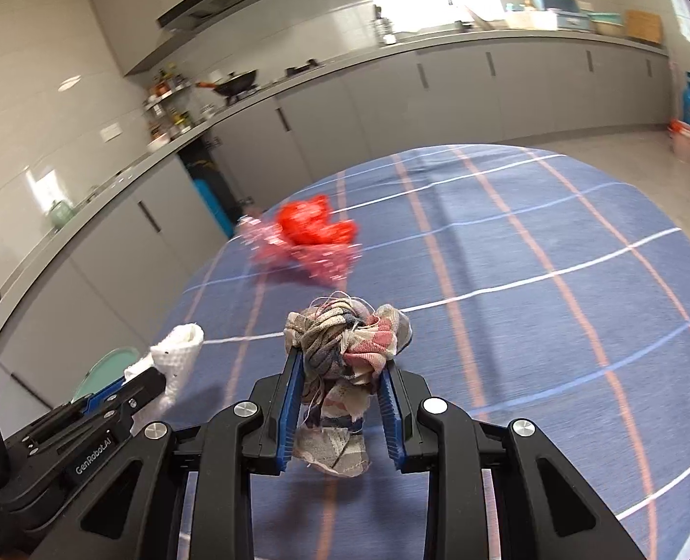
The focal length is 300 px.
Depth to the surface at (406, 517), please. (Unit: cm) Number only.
11.8
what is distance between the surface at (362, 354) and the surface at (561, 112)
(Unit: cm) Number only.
217.9
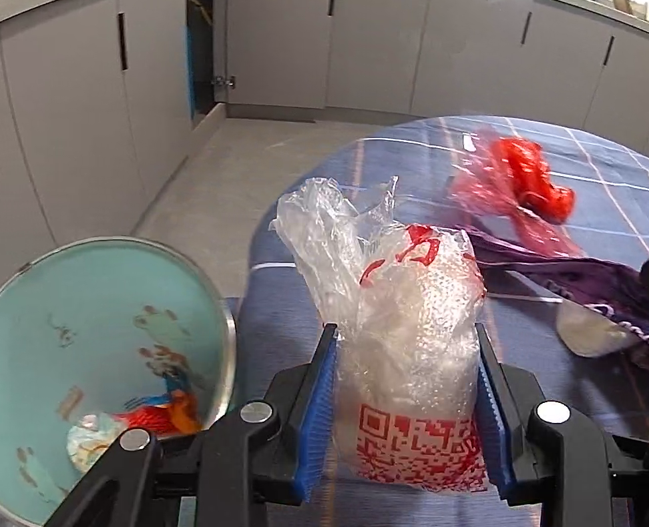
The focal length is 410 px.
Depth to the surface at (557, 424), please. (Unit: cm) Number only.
6.6
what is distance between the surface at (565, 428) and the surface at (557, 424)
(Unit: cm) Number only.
0.2
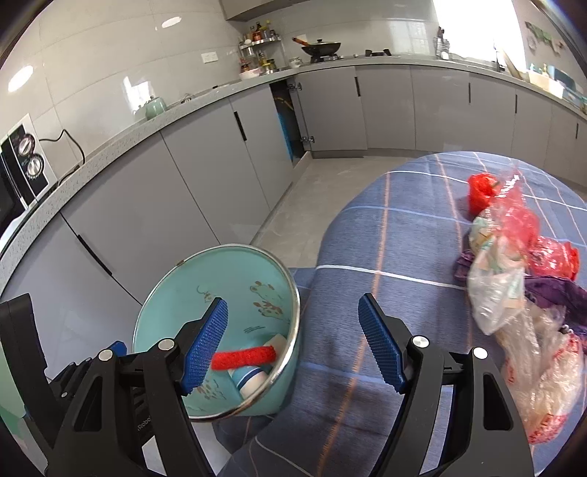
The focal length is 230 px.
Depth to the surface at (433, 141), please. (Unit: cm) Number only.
130.2
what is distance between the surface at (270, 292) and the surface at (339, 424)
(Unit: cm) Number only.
23.6
